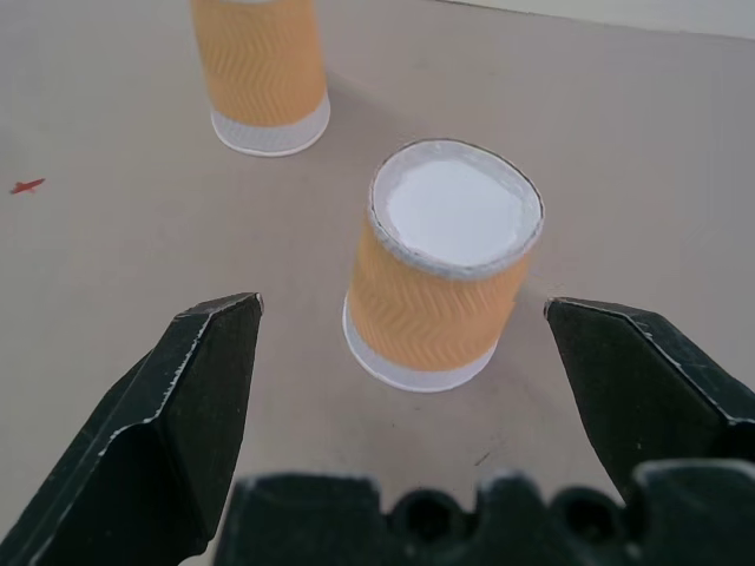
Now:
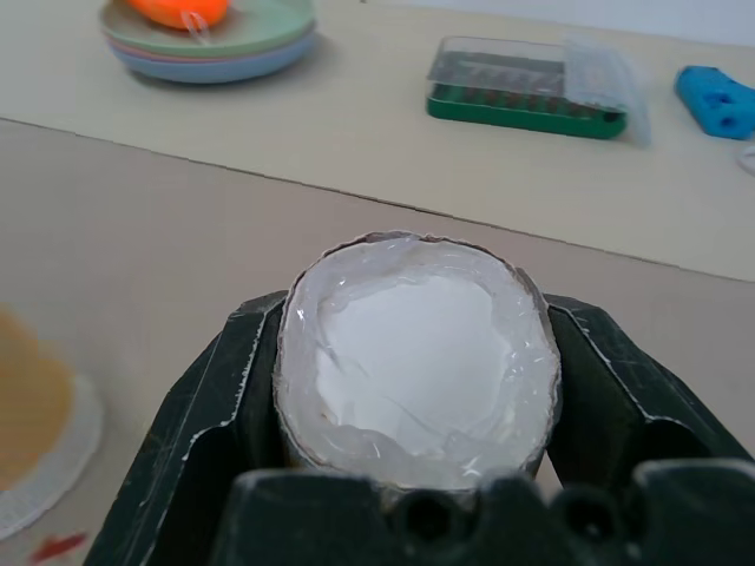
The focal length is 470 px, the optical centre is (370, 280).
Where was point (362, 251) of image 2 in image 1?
moved
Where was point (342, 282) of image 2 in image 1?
moved
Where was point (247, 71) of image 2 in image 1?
out of view
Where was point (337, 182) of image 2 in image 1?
out of view
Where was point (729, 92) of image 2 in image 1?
out of view
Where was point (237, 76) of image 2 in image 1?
out of view
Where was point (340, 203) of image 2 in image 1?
out of view
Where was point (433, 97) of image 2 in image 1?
out of view
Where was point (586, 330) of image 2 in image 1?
on the gripper
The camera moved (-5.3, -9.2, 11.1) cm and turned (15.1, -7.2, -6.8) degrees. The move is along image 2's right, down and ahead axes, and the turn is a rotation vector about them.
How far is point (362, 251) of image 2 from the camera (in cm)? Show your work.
In image 1: it moved, so can't triangulate
Depth ≈ 8.7 cm
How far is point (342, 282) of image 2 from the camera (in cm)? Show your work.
In image 1: it moved, so can't triangulate
Depth ≈ 8.3 cm
